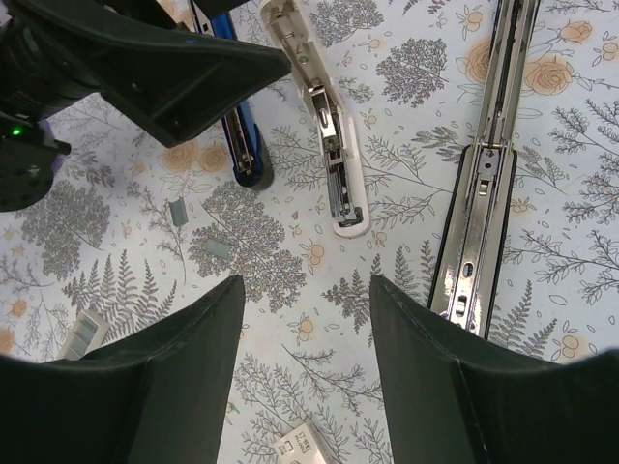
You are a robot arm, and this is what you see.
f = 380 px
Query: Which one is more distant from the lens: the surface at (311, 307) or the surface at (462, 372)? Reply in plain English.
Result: Of the surface at (311, 307) and the surface at (462, 372), the one with the larger depth is the surface at (311, 307).
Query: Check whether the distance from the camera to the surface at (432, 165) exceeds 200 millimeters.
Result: yes
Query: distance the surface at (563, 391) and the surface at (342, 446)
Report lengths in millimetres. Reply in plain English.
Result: The segment joining the surface at (563, 391) and the surface at (342, 446) has a length of 266 millimeters.
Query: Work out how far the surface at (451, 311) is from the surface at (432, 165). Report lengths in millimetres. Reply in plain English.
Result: Measured point to point, the surface at (451, 311) and the surface at (432, 165) are 112 millimeters apart.
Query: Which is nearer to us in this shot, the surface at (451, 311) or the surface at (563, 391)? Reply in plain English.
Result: Between the surface at (451, 311) and the surface at (563, 391), the one closer to the camera is the surface at (563, 391).
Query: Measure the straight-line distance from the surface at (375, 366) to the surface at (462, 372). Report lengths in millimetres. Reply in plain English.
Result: As the crow flies, the surface at (375, 366) to the surface at (462, 372) is 227 millimeters.
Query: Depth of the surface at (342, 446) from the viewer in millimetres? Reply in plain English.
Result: The surface at (342, 446) sits 271 millimeters from the camera.
